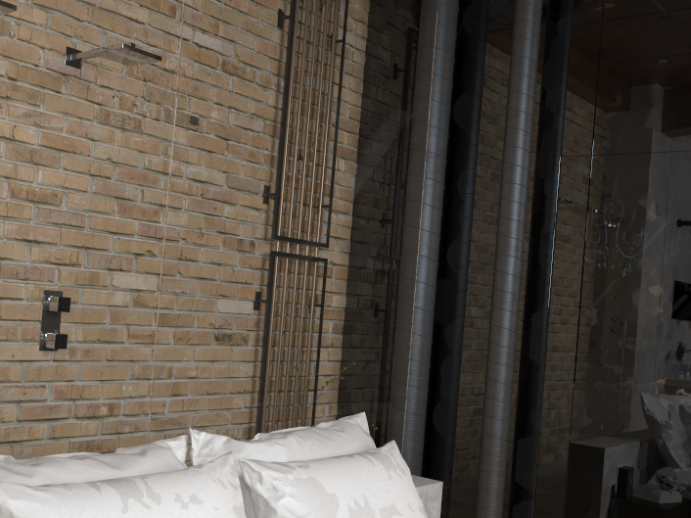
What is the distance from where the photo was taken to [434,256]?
4.52 meters

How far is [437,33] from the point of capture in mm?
4558

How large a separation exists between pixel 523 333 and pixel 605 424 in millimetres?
593

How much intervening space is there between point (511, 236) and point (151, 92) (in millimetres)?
2173

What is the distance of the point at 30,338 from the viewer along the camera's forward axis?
2.25 m

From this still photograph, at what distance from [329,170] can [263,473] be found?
4.25 ft

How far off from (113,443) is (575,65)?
299 cm

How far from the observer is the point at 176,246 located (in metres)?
2.65

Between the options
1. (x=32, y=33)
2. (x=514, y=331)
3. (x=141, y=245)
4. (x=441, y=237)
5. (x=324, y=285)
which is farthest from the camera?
(x=441, y=237)

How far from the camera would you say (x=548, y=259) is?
4.33 metres

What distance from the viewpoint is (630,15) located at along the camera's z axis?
13.8ft

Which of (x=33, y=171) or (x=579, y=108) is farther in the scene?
(x=579, y=108)

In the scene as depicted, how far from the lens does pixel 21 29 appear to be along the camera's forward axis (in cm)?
221

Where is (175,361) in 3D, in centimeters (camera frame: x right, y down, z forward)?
(-53, 32, 266)

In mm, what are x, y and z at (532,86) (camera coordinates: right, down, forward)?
(901, -828, 4262)

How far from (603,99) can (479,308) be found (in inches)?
46.9

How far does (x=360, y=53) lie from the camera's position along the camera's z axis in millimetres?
3362

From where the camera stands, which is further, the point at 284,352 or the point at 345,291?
the point at 345,291

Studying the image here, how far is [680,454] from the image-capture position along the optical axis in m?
3.87

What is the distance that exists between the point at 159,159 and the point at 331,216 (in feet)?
2.78

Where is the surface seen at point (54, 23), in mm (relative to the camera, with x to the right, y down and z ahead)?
(-770, -623, 2291)

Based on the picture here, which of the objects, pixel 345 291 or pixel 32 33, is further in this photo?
pixel 345 291

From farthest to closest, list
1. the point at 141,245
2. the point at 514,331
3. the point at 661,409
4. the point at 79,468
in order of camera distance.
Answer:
the point at 514,331 → the point at 661,409 → the point at 141,245 → the point at 79,468
